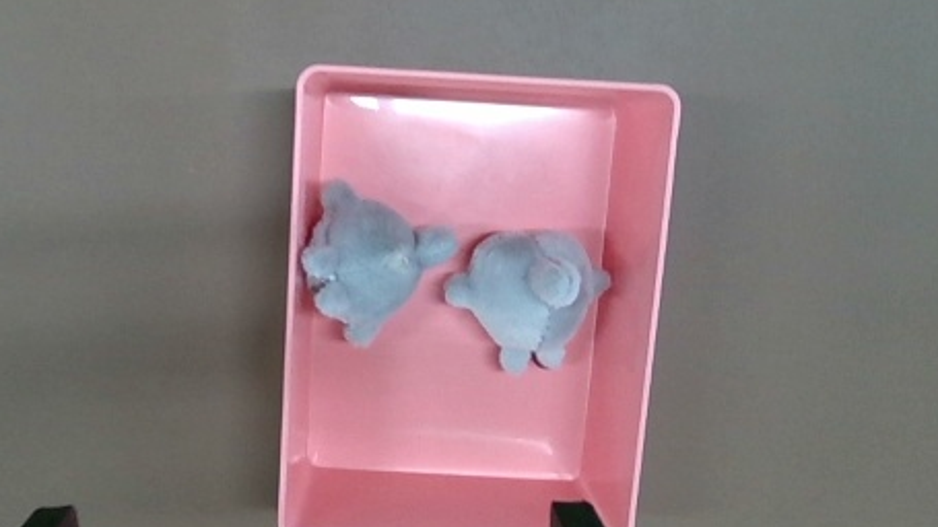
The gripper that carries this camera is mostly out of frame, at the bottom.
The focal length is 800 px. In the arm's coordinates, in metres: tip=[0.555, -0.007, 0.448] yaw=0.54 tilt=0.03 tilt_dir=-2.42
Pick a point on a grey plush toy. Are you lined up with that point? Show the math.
Grey plush toy: at (365, 260)
Where the gripper would land: (364, 248)
Error right in the picture ~ 0.001 m
Error up in the picture ~ -0.008 m
Picture right, in the arm's axes = (cos(yaw), sin(yaw)) = (cos(0.54), sin(0.54)) = (0.858, 0.514)
Picture up, in the arm's axes = (-sin(yaw), cos(yaw)) = (-0.514, 0.858)
Move = error right * picture right + error up * picture up = 0.001 * (0.858, 0.514) + (-0.008) * (-0.514, 0.858) = (0.005, -0.006) m
Target = tip + move = (0.555, -0.007) + (0.005, -0.006) = (0.560, -0.013) m
Distance to move = sqrt(0.005**2 + (-0.006)**2) = 0.008 m
Lined up (within 0.02 m)? 0.008 < 0.02, so yes
